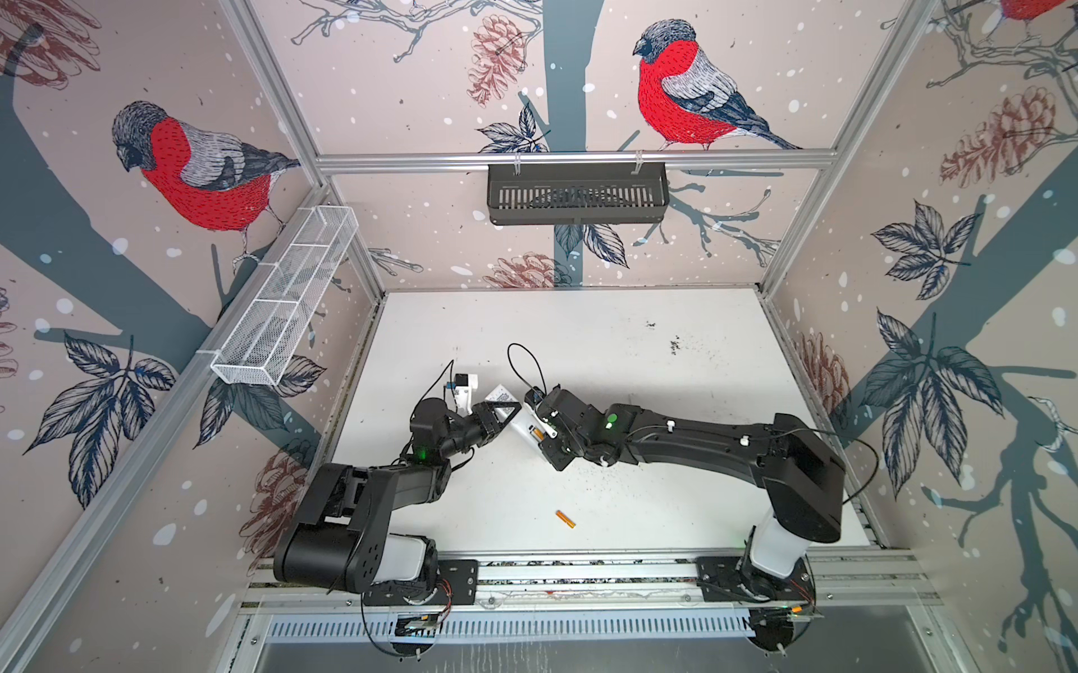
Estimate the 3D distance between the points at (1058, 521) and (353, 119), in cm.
137.6
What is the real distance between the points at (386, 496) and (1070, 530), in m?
0.863
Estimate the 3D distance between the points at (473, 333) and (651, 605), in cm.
76.1
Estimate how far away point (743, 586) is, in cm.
72.3
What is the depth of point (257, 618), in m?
0.726
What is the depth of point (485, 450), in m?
0.919
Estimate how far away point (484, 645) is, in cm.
68.9
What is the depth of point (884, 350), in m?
0.815
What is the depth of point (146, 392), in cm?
58.3
